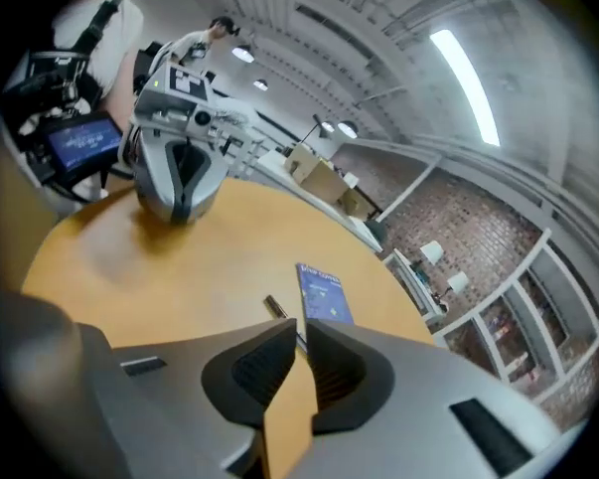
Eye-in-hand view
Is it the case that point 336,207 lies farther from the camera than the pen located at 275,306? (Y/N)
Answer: Y.
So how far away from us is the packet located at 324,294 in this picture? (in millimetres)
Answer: Roughly 218 millimetres.
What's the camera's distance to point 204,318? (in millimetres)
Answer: Roughly 109 millimetres.
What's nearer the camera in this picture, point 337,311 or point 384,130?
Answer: Point 337,311.
